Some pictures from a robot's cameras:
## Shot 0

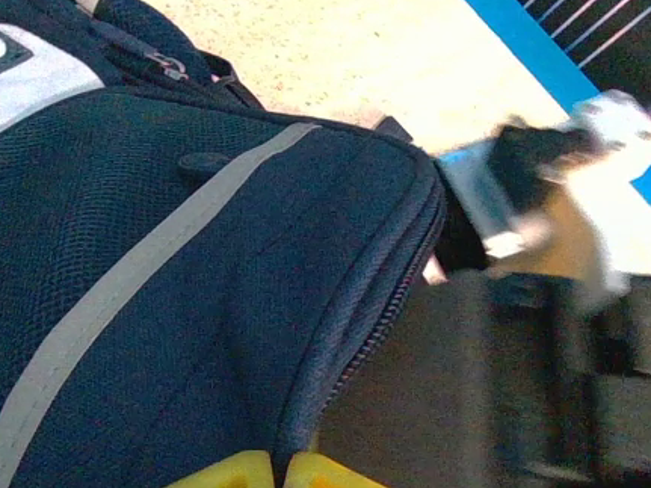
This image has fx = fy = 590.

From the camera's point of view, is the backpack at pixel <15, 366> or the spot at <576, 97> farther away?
The spot at <576, 97>
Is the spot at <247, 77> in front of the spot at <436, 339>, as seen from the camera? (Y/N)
N
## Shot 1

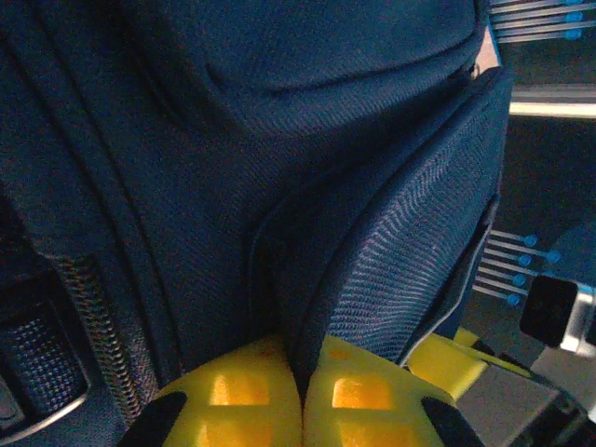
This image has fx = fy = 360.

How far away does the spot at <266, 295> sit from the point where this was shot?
Roughly 9.5 cm
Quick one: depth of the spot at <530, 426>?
Roughly 17.1 cm
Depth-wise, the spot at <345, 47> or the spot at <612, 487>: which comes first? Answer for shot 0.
The spot at <612, 487>
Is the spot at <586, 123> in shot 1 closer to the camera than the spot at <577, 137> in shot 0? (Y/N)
N
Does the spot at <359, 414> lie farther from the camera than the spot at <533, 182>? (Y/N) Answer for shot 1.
N
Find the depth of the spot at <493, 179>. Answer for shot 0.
Roughly 17.4 cm
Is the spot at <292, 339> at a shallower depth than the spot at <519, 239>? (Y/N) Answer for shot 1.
Y
